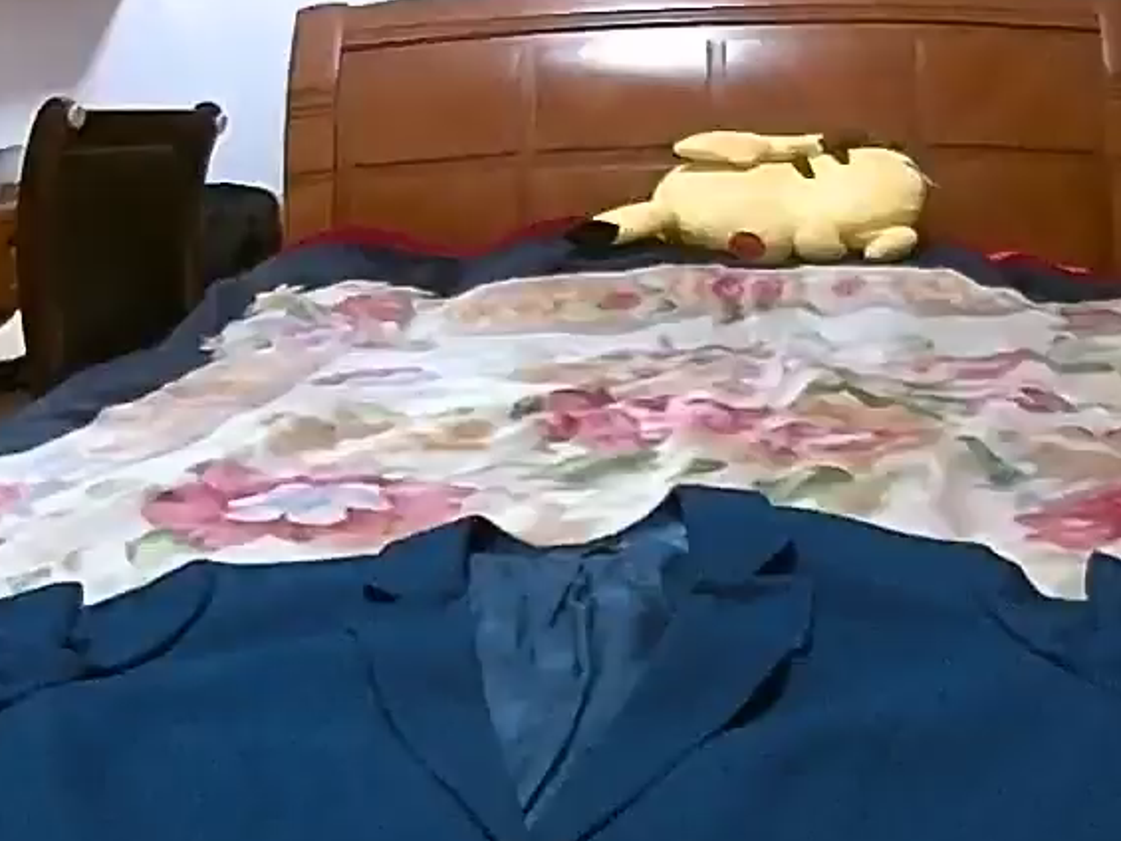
To sit in the horizontal centre of the image, should the yellow plush toy @ column 743, row 191 move right or left? Answer: Left
Consider the yellow plush toy @ column 743, row 191. Is the wooden headboard @ column 469, row 120 to its right or its left in the image? Answer: Left
